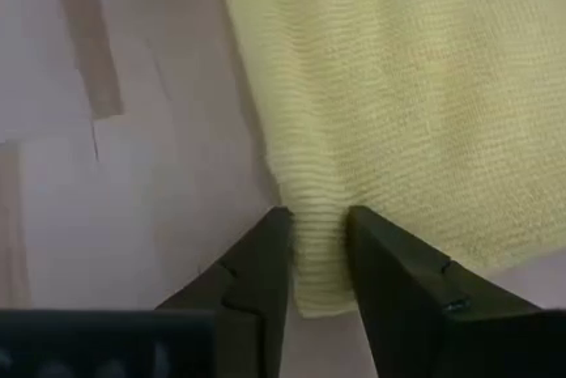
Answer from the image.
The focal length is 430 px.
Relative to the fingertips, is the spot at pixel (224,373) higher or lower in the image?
The spot at pixel (224,373) is lower in the image.
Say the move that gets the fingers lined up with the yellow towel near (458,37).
Roughly 3.7 cm right and 4.4 cm up.
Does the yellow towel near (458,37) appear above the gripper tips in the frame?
Yes.
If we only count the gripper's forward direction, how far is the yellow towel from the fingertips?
2.0 cm forward.
